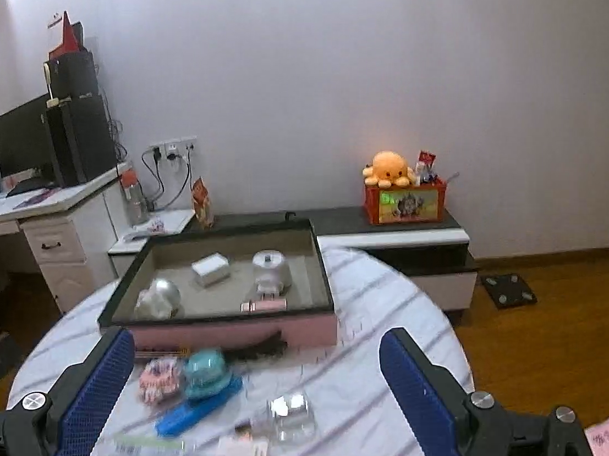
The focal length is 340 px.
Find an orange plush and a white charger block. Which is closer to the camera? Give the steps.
Orange plush: pixel (388, 170), depth ≈ 122.4 cm
White charger block: pixel (210, 270), depth ≈ 51.0 cm
Comparison: 51.0 < 122.4
Closer to the camera: white charger block
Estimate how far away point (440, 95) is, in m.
1.23
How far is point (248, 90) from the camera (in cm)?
136.5
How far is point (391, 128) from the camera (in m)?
1.34
